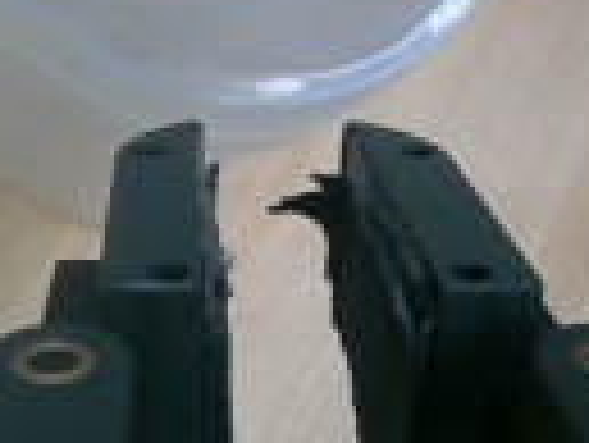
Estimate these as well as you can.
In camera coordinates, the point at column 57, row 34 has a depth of 4.9 inches.
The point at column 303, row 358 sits 9.0 inches from the camera.
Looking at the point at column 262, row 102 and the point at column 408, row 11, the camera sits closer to the point at column 262, row 102.
